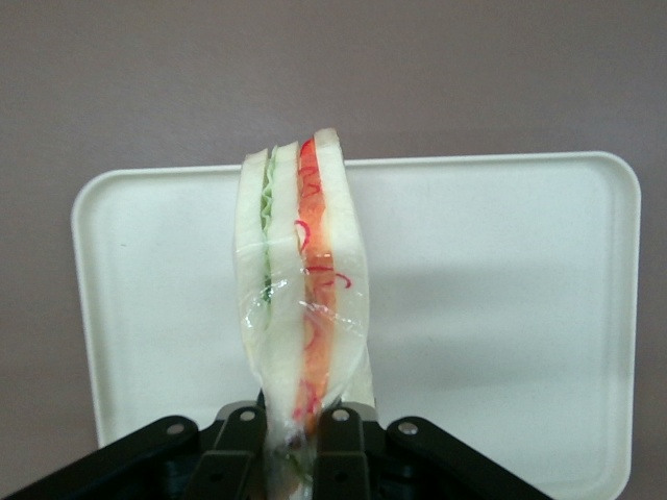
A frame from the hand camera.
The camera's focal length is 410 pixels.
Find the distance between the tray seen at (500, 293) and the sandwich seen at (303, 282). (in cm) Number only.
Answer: 19.7
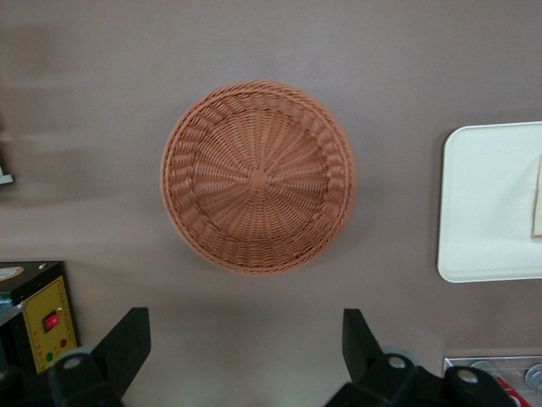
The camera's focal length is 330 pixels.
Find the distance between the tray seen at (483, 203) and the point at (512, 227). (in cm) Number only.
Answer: 6.7
